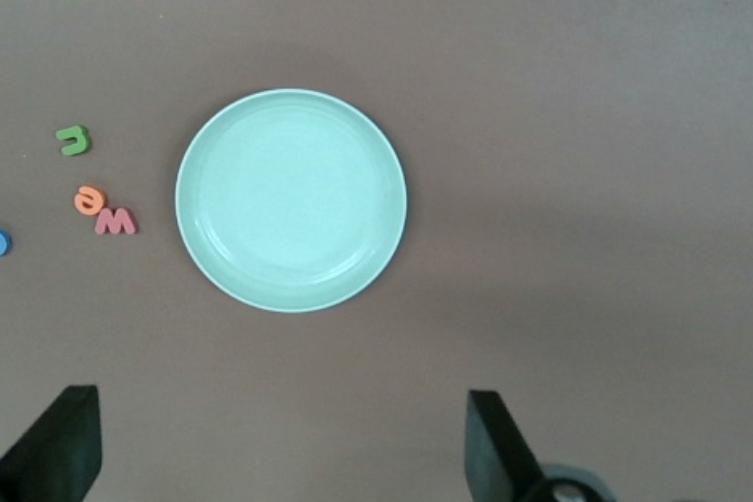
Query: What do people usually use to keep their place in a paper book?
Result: A bookmark
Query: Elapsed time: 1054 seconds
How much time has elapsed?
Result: The elapsed time is 1054 seconds.
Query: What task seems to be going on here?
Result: Picking up or sorting small objects
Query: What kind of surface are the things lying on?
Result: They are on a plain, flat, greyish-brown surface.
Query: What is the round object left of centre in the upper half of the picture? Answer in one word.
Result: Plate
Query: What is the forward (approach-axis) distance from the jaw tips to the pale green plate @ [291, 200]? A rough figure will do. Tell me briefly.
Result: Something like 16 in.
